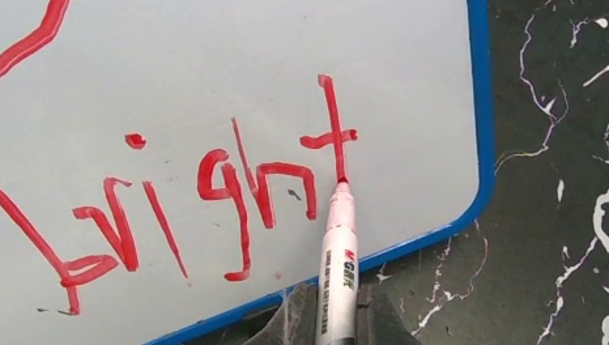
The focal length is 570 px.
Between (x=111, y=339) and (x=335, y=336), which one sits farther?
(x=111, y=339)

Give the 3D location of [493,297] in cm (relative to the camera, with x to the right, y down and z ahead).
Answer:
(7.7, 5.1, 22.0)

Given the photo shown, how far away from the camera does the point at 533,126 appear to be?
0.824ft

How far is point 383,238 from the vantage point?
0.652 ft

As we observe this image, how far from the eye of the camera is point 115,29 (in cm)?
14.8

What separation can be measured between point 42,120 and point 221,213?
0.05 metres

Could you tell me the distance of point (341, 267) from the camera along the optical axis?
142mm

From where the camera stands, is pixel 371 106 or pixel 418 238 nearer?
pixel 371 106

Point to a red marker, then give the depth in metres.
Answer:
(336, 271), 0.140 metres

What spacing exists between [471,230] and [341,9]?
0.387 feet

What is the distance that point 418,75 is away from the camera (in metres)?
0.17

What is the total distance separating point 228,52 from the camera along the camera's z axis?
15.6 cm

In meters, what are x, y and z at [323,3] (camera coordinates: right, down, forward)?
(0.006, -0.045, 0.156)

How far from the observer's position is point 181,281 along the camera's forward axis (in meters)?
0.19

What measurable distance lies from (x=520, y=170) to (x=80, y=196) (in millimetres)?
176

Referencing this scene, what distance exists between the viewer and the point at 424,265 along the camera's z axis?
228 mm

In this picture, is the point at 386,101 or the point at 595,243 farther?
the point at 595,243

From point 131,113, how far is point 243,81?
31 mm
